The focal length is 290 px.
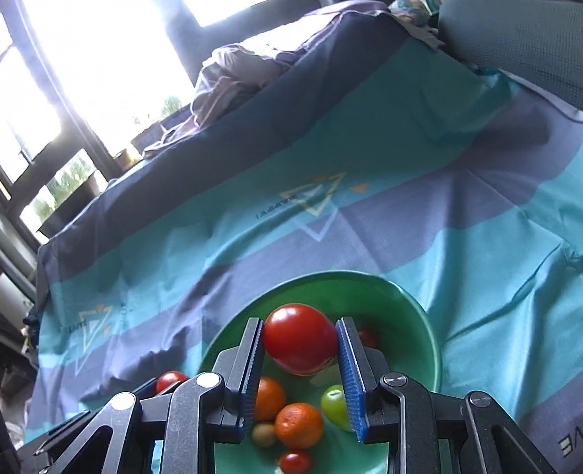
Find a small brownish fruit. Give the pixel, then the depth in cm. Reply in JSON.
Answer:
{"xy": [264, 434], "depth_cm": 21.1}

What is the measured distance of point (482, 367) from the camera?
19.2cm

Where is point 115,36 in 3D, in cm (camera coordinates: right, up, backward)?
(-79.5, 91.2, -87.7)

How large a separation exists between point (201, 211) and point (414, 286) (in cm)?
47.0

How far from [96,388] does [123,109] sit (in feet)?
4.104

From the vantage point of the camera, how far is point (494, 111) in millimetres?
376

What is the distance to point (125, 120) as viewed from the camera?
115.2 cm

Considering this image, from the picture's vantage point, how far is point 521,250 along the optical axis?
0.260 meters

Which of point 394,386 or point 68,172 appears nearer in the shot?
point 394,386

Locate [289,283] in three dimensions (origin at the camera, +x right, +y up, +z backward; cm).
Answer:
(-0.2, -4.4, -26.9)

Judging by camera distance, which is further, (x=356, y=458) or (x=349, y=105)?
(x=349, y=105)

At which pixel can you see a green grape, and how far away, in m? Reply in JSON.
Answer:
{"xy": [333, 404], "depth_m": 0.200}

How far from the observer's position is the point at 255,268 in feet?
1.437

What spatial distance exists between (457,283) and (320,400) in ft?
0.612

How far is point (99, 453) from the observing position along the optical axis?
0.147ft

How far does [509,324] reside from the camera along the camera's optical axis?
205 millimetres

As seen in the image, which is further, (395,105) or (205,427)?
(395,105)

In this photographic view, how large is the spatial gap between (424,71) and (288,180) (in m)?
0.359

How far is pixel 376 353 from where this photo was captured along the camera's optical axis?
9.0 centimetres
